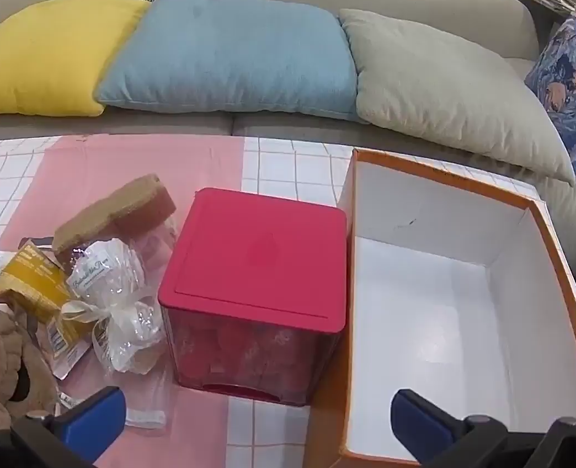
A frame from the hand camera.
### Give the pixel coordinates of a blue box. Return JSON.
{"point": null}

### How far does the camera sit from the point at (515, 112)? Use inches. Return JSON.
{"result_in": 25.3}

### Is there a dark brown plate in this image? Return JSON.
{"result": false}

